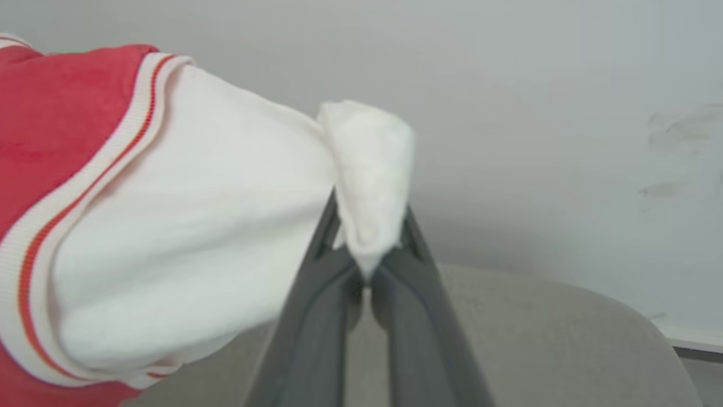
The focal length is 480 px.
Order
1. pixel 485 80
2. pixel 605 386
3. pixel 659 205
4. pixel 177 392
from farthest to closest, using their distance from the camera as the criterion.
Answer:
pixel 659 205 > pixel 485 80 > pixel 605 386 > pixel 177 392

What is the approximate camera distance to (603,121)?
0.47m

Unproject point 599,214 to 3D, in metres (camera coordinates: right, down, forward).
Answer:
(0.288, 0.012, 0.572)

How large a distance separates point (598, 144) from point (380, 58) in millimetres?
251

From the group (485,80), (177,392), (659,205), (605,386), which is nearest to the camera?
(177,392)

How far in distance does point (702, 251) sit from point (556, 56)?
38.2 centimetres

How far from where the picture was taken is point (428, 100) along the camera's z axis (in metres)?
0.47

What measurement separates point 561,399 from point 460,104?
0.897 ft

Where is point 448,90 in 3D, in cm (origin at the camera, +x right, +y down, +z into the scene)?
(8.6, -11.2, 45.5)

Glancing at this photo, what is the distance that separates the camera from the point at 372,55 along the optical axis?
43.2 centimetres

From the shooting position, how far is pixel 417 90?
457mm

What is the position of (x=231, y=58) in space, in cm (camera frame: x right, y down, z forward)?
(-12.6, -14.1, 44.4)

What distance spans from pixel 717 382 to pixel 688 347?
0.224 feet

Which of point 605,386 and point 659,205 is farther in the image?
point 659,205

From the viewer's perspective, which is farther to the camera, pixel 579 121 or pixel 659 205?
pixel 659 205

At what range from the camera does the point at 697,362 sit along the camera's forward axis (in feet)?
2.35

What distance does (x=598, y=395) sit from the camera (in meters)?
0.39

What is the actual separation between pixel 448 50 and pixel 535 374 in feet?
0.94

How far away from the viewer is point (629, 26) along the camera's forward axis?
0.39m

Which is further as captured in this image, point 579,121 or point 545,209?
point 545,209

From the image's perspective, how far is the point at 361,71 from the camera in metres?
0.45

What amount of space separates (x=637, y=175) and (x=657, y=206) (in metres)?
0.06

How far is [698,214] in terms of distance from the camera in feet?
1.83
